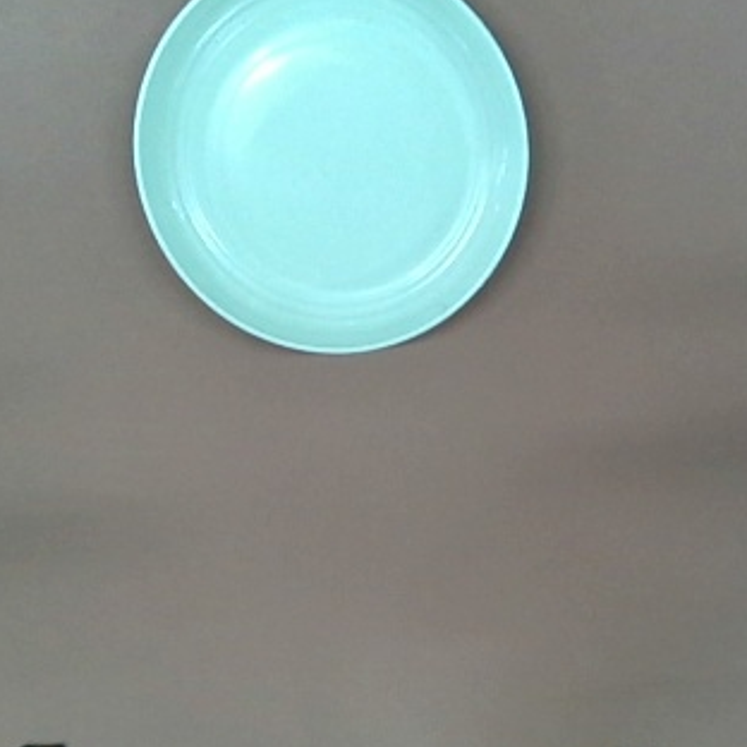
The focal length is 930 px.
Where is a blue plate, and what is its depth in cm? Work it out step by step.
Position in the image: (336, 132)
Edges: (187, 5), (472, 290)
Size in the image = √((472 - 187)² + (290 - 5)²) = 403 px
Actual size ≈ 19.7 cm
Depth = focal length · actual size / size in the image = 930 · 19.7 / 403 = 45.5 cm
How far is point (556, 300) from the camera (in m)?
0.52
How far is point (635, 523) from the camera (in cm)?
56.2
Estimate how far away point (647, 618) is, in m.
0.59
